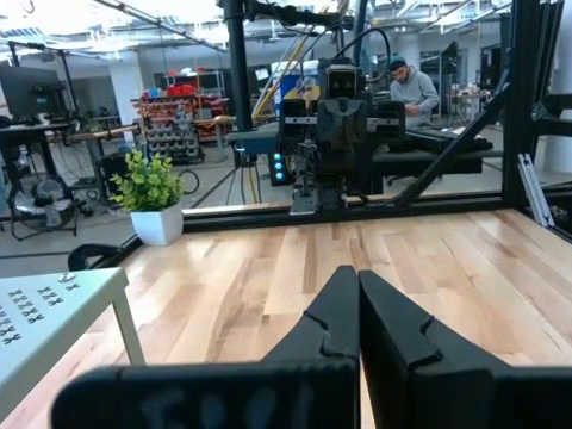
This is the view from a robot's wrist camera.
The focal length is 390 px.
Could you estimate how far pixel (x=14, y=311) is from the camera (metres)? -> about 0.221 m
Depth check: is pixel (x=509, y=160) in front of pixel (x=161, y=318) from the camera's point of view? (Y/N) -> N
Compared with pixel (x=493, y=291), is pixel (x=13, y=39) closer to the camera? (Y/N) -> N
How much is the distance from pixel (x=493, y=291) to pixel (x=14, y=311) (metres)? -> about 0.393 m
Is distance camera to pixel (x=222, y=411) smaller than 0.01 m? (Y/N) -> N
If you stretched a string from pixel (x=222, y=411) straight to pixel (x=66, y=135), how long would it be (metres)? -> about 4.648 m
